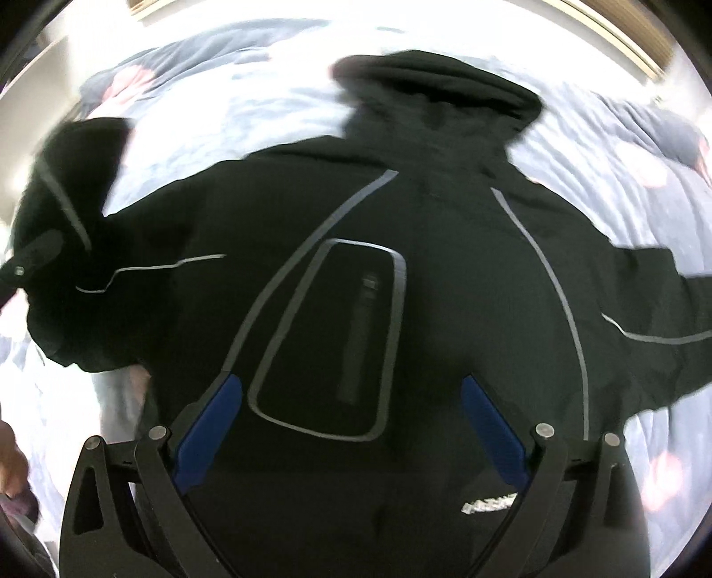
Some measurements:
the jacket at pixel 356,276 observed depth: 9.3 in
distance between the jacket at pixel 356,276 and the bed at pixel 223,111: 14.1 in
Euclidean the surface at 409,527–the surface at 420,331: 6.9 in
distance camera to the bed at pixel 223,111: 12.7 in
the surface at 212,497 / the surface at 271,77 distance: 23.2 in
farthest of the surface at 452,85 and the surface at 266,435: the surface at 452,85
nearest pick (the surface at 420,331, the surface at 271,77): the surface at 420,331
